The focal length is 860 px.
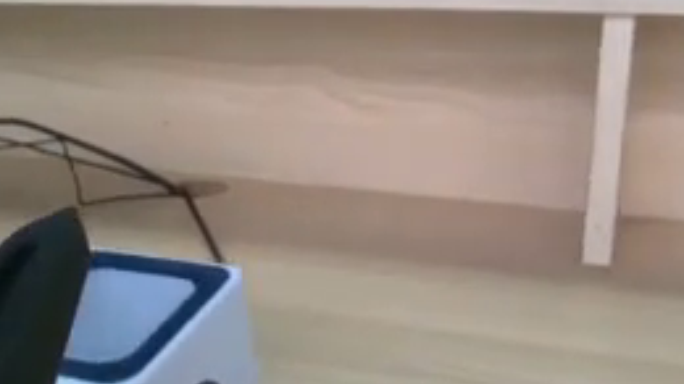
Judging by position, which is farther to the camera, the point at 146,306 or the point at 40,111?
the point at 40,111

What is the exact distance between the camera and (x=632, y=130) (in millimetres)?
609

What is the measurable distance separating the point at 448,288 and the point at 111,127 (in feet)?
1.32

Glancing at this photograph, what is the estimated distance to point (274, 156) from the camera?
29.15 inches

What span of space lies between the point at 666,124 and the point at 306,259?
0.27 meters

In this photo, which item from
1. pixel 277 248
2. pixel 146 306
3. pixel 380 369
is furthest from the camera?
pixel 277 248

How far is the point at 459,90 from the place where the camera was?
2.152 ft

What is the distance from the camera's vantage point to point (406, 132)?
0.69 m

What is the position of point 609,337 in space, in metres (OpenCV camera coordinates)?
(0.146, 0.080, 0.462)

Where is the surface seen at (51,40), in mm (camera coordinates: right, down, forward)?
(-259, -133, 790)

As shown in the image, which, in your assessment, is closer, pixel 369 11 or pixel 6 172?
pixel 369 11

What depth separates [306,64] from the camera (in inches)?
27.57

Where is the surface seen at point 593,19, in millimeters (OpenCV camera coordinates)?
(172, -117, 596)

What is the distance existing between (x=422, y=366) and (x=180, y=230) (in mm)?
265

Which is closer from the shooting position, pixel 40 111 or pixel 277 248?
pixel 277 248

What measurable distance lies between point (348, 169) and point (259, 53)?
0.12 meters

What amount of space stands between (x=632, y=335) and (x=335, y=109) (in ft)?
1.07

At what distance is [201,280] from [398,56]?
0.33 m

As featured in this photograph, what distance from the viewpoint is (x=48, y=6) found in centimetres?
77.7

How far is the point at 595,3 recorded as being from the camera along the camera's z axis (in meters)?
0.53

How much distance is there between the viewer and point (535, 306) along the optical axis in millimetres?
500

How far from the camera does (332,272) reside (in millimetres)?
564

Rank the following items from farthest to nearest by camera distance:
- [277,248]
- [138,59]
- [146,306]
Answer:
[138,59] → [277,248] → [146,306]
